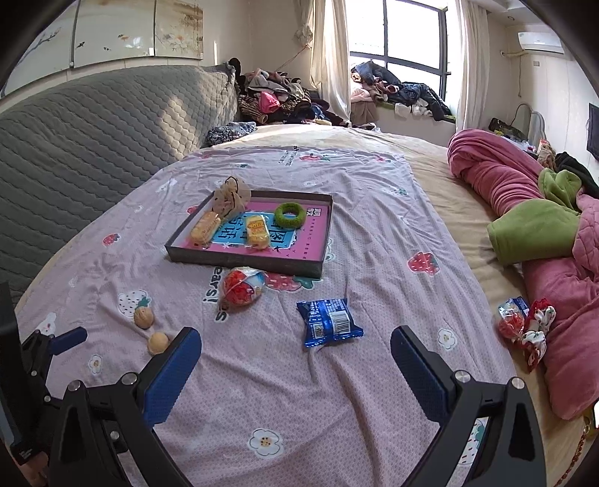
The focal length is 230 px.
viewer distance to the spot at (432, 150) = 108.9 centimetres
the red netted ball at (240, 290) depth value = 29.0 centimetres
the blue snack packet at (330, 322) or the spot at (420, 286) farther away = the spot at (420, 286)
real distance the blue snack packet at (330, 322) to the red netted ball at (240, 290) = 12.0 centimetres
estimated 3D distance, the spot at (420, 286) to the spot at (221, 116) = 157.4 centimetres
